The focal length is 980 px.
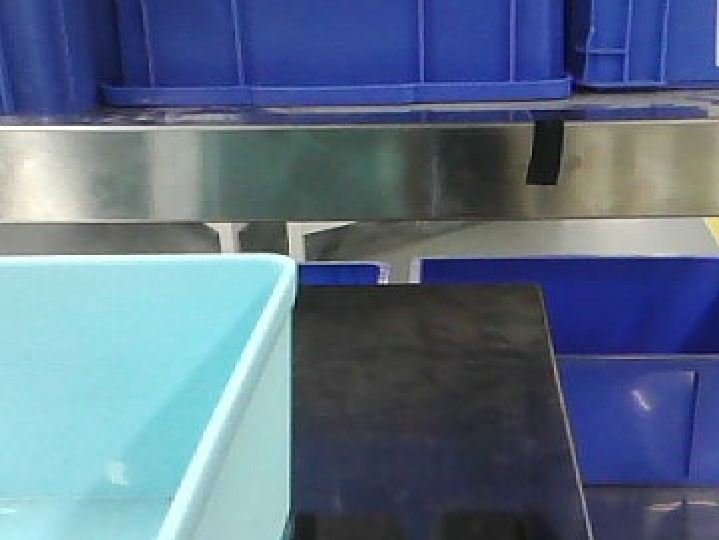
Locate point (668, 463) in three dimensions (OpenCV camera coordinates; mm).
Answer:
(357, 224, 1113)

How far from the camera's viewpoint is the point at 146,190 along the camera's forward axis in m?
0.606

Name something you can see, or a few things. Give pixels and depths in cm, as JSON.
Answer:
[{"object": "light teal bin", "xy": [206, 467], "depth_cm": 22.8}]

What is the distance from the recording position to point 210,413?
38.4 cm

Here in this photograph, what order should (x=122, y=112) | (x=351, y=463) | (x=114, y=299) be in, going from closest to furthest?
(x=114, y=299) → (x=351, y=463) → (x=122, y=112)

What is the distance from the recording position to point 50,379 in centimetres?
38.5

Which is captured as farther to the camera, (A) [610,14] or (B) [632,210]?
(A) [610,14]

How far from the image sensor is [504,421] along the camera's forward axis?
1.498ft

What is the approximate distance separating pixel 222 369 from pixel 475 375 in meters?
0.168

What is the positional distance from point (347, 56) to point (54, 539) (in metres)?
0.467

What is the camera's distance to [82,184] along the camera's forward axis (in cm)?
60.9

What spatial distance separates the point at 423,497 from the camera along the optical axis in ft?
1.318

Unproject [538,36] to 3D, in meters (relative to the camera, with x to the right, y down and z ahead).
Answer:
(0.134, -0.173, 0.734)

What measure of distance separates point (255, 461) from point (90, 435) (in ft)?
0.406

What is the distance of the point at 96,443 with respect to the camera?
0.392 m

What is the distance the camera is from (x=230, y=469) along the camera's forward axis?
257mm

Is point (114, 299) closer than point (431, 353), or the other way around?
point (114, 299)

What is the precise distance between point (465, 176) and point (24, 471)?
0.303 meters
